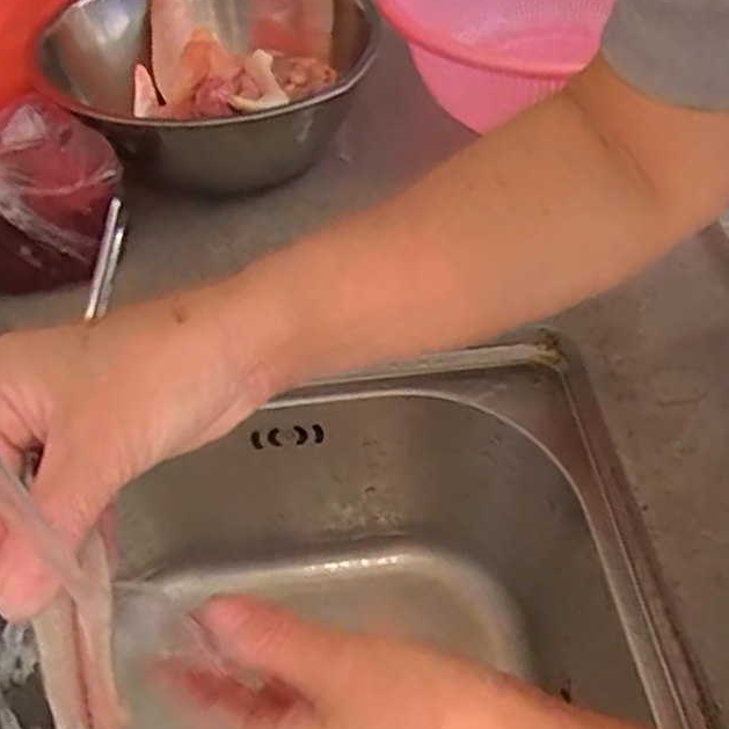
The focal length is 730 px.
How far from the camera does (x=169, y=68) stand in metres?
0.561

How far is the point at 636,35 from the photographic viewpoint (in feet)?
0.953

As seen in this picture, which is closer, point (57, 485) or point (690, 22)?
point (57, 485)

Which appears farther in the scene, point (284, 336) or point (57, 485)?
point (284, 336)

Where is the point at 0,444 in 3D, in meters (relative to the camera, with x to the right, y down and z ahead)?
(-0.114, 0.025, 0.232)

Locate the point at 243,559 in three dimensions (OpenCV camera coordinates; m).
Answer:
(-0.090, 0.145, 0.543)

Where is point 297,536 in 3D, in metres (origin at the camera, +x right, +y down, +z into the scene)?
(-0.050, 0.127, 0.539)

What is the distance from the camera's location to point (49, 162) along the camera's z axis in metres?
0.434

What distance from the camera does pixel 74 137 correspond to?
0.439 meters

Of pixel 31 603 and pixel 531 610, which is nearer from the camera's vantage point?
pixel 31 603

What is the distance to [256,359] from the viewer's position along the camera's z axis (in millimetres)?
249

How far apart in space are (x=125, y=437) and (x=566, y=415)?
0.272m

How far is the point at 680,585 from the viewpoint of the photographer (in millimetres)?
321

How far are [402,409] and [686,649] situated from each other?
205 mm

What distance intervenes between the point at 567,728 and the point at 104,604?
145mm

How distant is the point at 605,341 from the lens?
0.419 m

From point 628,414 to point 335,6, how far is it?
0.342 metres

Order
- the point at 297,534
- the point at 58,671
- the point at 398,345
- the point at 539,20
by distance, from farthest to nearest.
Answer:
the point at 539,20 > the point at 297,534 > the point at 398,345 > the point at 58,671

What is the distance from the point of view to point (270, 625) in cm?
24.9

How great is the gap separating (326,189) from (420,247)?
0.841 feet

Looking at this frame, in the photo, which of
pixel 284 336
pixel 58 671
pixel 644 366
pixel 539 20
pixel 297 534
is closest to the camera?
pixel 58 671

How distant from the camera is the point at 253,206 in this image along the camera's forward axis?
0.515m

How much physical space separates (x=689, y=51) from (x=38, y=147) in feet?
1.149
